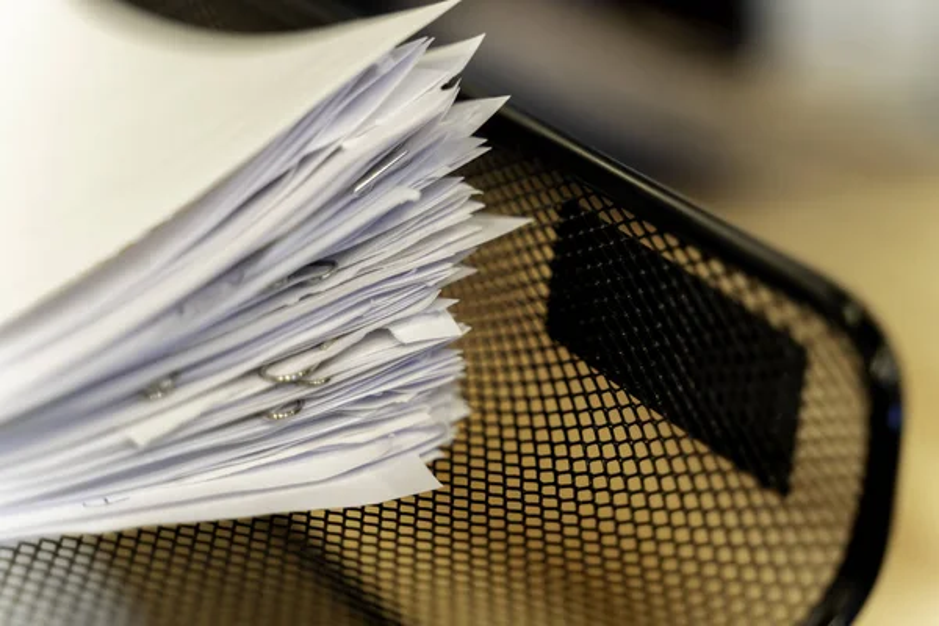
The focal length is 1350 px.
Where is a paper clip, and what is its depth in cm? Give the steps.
Location: (298, 374)
Endpoints: (262, 377), (332, 343)
Apparent size = √((332 - 262)² + (377 - 343)²) = 78 px
Physical size ≈ 1.6 cm
Distance from the camera = focal length × physical size / apparent size = 1350 × 1.6 / 78 = 27.7 cm
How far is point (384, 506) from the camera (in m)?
0.294
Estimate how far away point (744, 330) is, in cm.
29.2
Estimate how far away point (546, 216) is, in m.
0.313
